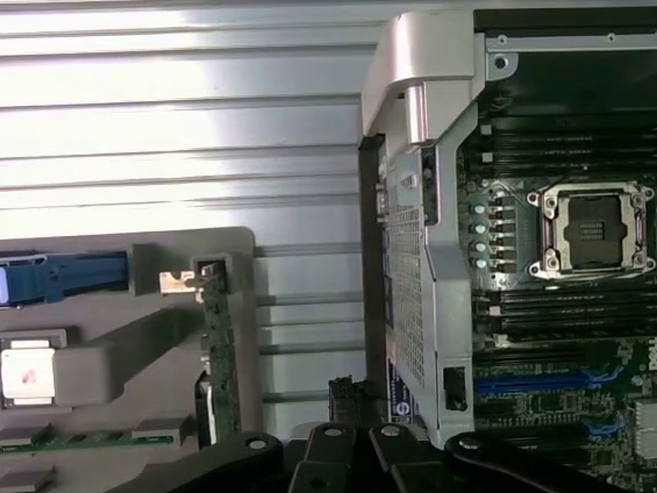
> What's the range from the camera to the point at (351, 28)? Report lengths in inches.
About 14 inches.
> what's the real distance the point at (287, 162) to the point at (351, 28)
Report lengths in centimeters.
Estimated: 12 centimeters.
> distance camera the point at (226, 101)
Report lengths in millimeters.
Roughly 367 millimeters.
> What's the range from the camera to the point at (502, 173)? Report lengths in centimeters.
It's roughly 35 centimeters from the lens.
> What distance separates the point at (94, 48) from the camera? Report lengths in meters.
0.36 meters, roughly.
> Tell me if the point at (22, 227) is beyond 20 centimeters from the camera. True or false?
true
